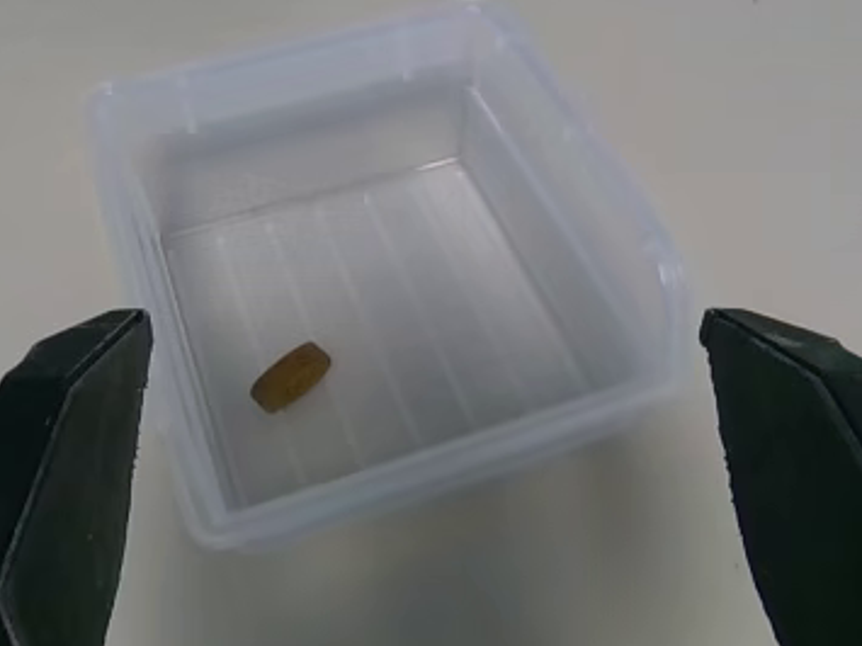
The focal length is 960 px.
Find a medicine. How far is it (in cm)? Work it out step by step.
Location: (295, 380)
Edges: (258, 404), (324, 351)
Span in pixels = sqrt((324 - 258)**2 + (404 - 351)**2) = 85 px
Real span ~ 2.0 cm
Depth = focal length * real span / span in pixels = 960 * 2.0 / 85 = 22.6 cm
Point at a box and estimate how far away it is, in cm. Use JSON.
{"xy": [389, 253], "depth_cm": 24.6}
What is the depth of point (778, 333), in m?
0.108
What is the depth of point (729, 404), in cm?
11.5
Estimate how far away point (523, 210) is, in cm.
24.0
